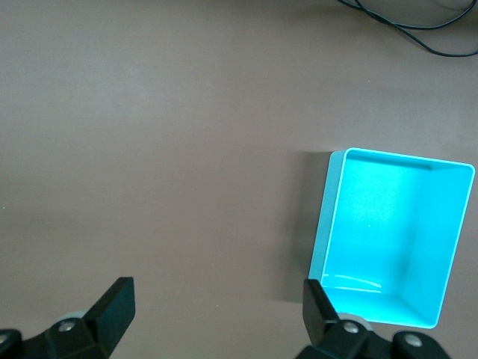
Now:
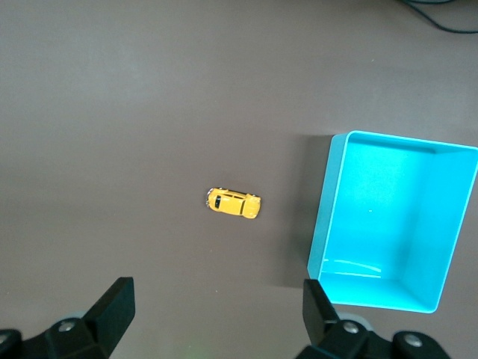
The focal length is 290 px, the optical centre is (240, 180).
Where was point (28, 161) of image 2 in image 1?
[34, 175]
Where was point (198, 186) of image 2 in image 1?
[198, 200]
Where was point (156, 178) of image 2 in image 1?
[159, 193]
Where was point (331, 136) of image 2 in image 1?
[329, 153]
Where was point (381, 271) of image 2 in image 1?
[381, 286]
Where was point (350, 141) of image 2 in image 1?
[348, 158]
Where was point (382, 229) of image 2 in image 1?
[381, 244]
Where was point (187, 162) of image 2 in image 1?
[189, 177]
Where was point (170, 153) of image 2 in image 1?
[173, 169]
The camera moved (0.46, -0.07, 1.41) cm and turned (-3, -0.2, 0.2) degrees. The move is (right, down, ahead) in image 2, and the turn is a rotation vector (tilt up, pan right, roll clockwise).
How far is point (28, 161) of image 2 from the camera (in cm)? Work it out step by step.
Same point in image 1: (34, 175)
Lens distortion: small
With the camera's turn undone = (34, 175) rotated by (3, 0.2, -0.2) degrees = (35, 161)
Parallax in x = 35 − 28 = 7 px, too small to triangulate
Estimated depth ≈ 57.7 cm
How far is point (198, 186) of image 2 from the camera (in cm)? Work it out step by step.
Same point in image 1: (198, 200)
Lens distortion: small
With the camera's turn undone = (198, 200) rotated by (3, 0.2, -0.2) degrees = (199, 185)
Parallax in x = 199 − 198 = 1 px, too small to triangulate
Estimated depth ≈ 59.5 cm
